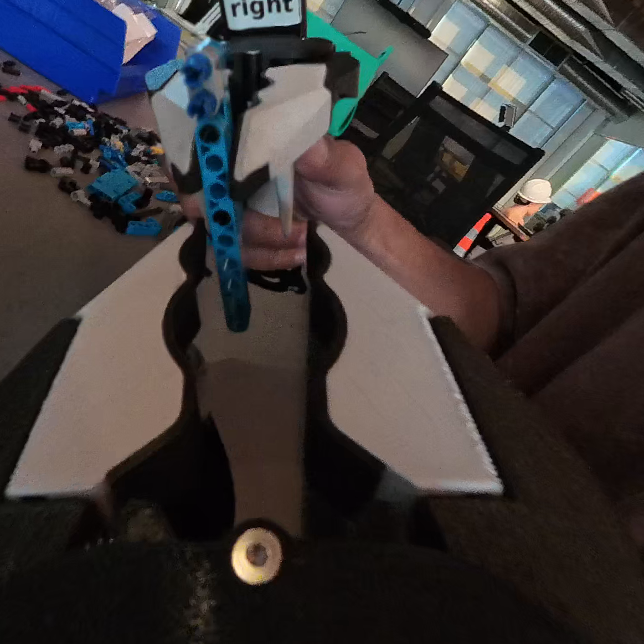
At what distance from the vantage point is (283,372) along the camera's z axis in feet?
1.07

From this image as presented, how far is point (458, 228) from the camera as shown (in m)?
1.41

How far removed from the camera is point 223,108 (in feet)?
0.36

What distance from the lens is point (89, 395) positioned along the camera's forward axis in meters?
0.07

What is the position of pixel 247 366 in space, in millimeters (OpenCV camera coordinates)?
(-53, 28, 303)

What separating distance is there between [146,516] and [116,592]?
1.0 cm

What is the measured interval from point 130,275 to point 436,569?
0.271ft

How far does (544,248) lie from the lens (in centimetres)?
39.3

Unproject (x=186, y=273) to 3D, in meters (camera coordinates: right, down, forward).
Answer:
(-0.033, -0.012, 0.104)

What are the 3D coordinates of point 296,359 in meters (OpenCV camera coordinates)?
(-0.023, 0.026, 0.348)

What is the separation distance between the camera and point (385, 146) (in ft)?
4.94

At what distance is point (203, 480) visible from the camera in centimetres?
22.1

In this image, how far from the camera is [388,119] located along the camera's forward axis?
334.4 cm

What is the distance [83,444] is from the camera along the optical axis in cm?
6.6
